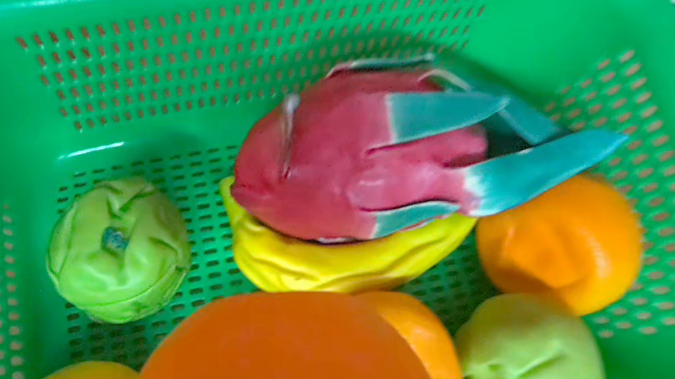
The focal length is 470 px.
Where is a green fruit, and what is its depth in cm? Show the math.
Location: (120, 236)
Endpoints: (77, 306), (165, 196)
Size in pixels = sqrt((165 - 77)**2 + (306 - 196)**2) = 141 px
True size ~ 6.1 cm
Distance from the camera = focal length * true size / size in pixels = 470 * 6.1 / 141 = 20.3 cm
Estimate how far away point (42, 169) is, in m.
0.276
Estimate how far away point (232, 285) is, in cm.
27.9
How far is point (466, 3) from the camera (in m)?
0.260
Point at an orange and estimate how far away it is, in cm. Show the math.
Location: (562, 248)
Endpoints: (540, 196), (591, 312)
Size in pixels = sqrt((591 - 540)**2 + (312 - 196)**2) = 127 px
True size ~ 5.9 cm
Distance from the camera = focal length * true size / size in pixels = 470 * 5.9 / 127 = 21.8 cm
